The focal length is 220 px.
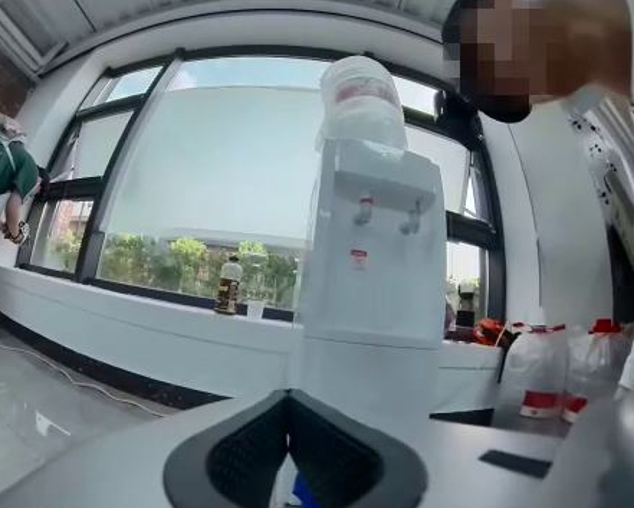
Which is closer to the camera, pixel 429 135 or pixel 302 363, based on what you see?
pixel 302 363

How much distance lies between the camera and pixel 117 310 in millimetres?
642

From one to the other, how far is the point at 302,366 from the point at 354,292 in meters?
0.18

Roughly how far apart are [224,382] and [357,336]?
0.56 metres

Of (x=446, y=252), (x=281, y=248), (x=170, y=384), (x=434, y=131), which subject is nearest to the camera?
(x=446, y=252)

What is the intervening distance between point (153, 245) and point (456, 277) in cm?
190.8

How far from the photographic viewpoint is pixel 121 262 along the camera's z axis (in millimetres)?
1037

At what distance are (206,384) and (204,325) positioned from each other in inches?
8.71

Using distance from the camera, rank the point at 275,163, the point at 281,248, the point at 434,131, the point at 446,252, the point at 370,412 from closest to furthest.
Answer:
the point at 370,412 → the point at 446,252 → the point at 281,248 → the point at 275,163 → the point at 434,131

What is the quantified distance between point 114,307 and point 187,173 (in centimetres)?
93.2

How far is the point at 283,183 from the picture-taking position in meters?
1.26

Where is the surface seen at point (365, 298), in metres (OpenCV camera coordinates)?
(0.101, 0.090, 0.436)

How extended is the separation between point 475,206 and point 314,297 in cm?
172.1

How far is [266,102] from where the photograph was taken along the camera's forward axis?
4.649 feet

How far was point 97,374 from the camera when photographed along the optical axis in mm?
551

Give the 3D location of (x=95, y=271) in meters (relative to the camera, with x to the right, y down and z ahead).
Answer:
(-1.393, 0.061, 0.968)

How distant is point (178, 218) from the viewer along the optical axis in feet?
3.76

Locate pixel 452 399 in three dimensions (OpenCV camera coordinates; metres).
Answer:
(0.581, 0.575, 0.716)

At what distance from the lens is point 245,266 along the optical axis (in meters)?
1.12

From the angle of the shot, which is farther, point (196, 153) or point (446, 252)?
point (196, 153)

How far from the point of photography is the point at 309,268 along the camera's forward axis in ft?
1.40

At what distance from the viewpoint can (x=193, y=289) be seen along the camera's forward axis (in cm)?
106.2

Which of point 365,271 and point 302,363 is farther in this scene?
point 365,271
